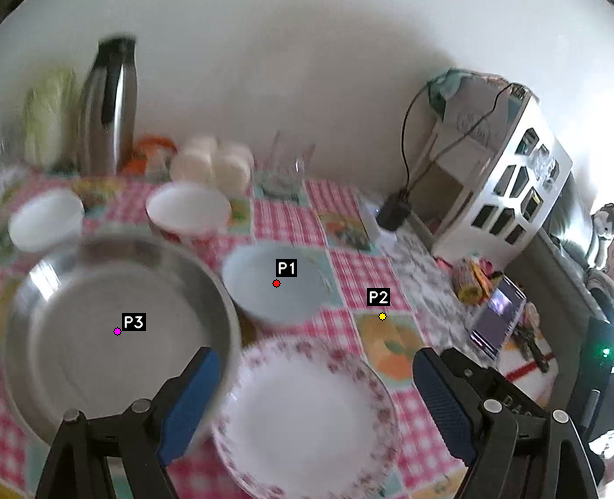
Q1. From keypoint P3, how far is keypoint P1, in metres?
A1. 0.185 metres

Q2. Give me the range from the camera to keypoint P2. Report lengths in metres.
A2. 0.375 metres

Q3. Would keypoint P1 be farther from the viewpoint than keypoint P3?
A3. Yes

